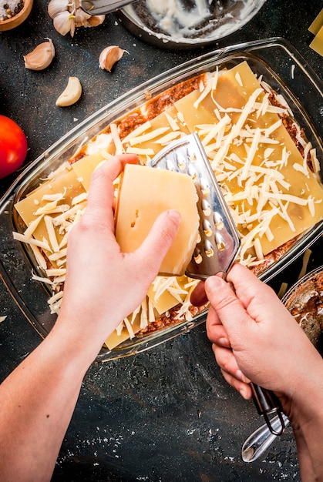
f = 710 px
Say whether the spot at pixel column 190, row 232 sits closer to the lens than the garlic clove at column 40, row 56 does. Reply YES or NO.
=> YES.
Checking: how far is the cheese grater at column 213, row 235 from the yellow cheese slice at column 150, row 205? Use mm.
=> 56 mm.
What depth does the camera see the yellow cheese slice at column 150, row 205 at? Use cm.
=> 52.3 cm.
